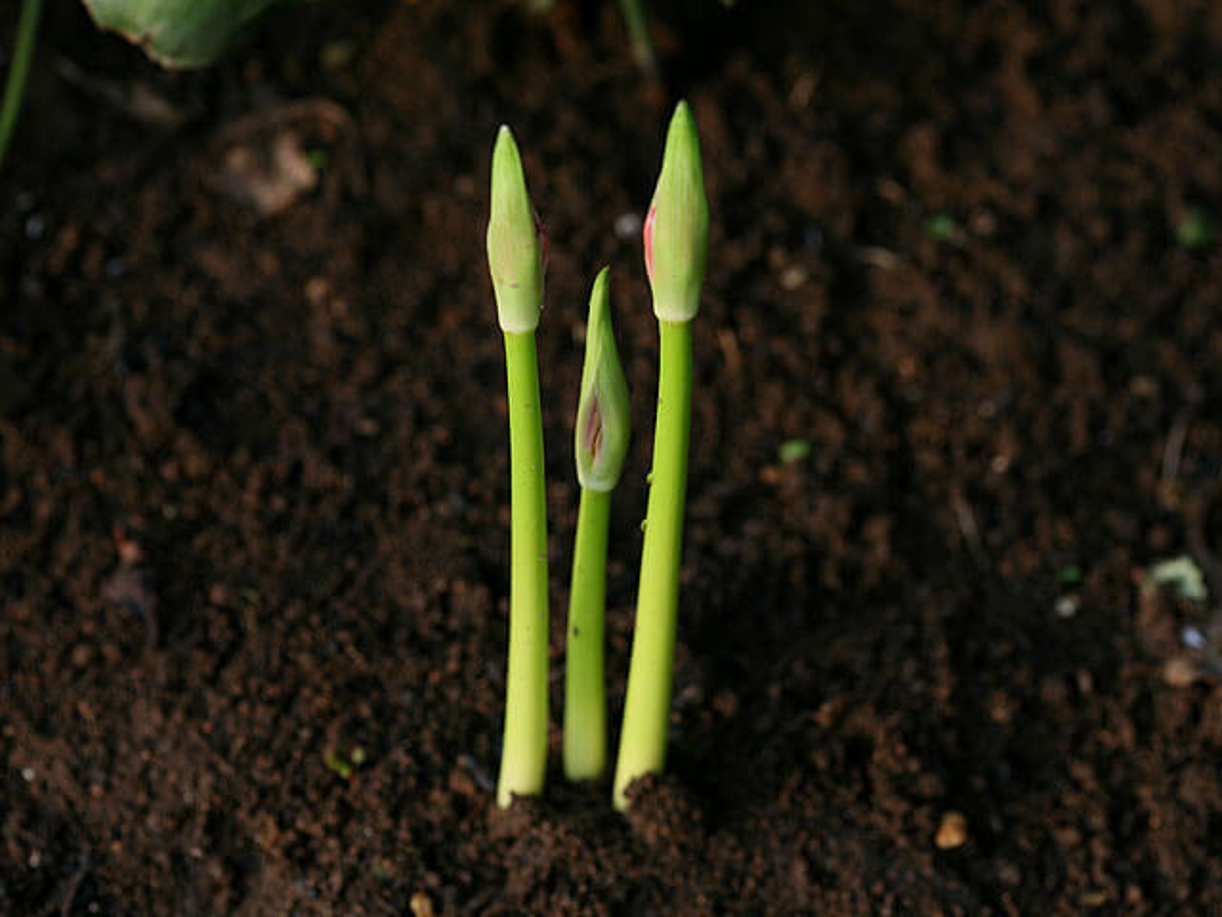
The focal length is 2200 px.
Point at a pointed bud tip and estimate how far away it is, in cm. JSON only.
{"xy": [678, 224], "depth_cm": 48.2}
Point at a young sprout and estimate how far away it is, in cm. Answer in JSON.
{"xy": [667, 446], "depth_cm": 51.9}
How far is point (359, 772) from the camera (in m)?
0.618
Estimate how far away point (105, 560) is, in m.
0.666
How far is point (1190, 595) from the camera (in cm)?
67.8
